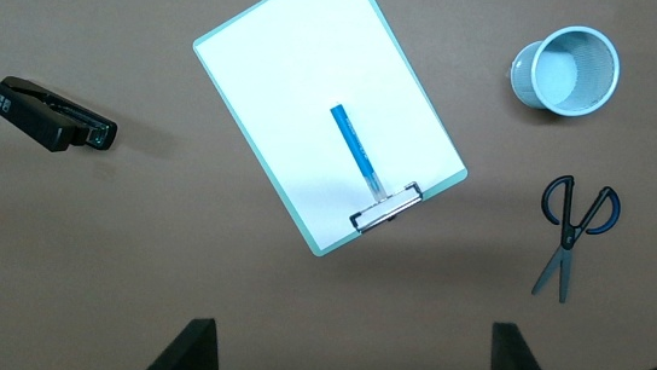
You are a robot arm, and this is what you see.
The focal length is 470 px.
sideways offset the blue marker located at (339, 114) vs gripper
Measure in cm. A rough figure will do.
4cm left, approximately.
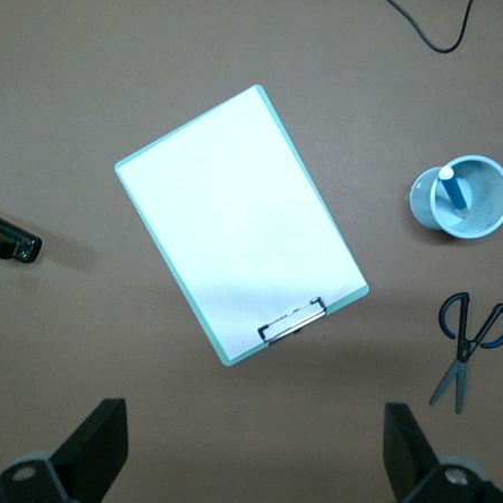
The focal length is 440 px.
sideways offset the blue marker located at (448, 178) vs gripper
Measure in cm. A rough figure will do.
18cm right, approximately.
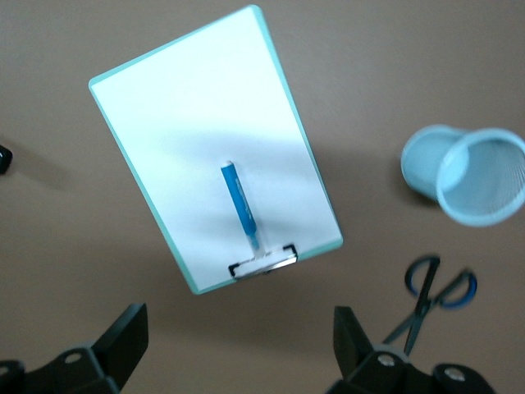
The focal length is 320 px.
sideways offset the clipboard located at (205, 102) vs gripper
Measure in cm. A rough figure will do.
6cm left, approximately.
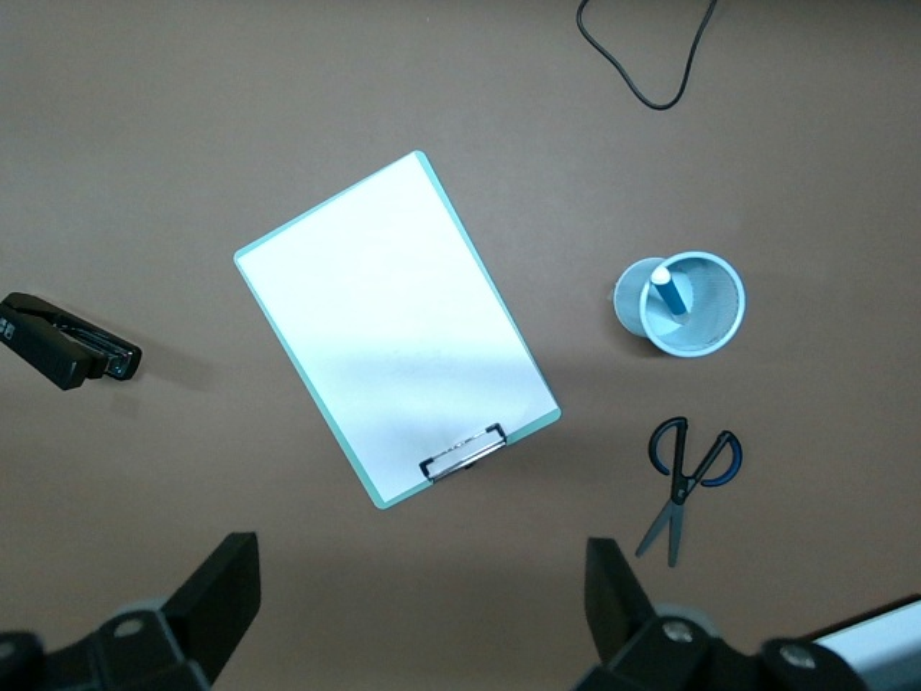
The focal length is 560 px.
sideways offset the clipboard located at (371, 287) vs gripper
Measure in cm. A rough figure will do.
8cm left, approximately.
